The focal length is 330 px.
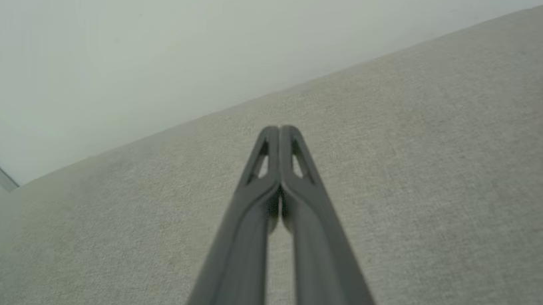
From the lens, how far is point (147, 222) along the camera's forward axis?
13.63 inches

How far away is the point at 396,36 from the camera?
1.964 ft

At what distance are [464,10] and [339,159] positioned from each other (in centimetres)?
46.8

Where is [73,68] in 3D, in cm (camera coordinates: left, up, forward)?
(44.1, 18.8, 71.1)

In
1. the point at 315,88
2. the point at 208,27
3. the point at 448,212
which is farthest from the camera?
the point at 208,27

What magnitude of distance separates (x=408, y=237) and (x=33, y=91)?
0.871 m

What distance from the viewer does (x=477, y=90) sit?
304 millimetres

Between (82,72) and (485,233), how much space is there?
78.6 cm

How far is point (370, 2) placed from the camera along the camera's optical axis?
56.7cm

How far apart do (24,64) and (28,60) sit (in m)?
0.019

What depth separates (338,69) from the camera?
64.3 centimetres

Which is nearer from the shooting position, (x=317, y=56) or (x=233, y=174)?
(x=233, y=174)

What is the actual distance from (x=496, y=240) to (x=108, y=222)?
36.7 centimetres

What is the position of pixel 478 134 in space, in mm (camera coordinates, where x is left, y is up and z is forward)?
(-168, 15, 262)

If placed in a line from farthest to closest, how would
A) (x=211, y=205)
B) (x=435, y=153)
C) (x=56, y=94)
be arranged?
(x=56, y=94) → (x=211, y=205) → (x=435, y=153)

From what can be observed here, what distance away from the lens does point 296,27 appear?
1.983 feet

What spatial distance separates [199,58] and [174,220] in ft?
1.398

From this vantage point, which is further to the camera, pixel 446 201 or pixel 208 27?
pixel 208 27

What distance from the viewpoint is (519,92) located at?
28.1 centimetres

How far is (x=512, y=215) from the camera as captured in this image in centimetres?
20.5

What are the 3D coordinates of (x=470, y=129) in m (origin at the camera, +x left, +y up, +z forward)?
(-0.165, 0.019, 0.268)

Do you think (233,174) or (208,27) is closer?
(233,174)

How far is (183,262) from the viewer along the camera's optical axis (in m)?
0.284
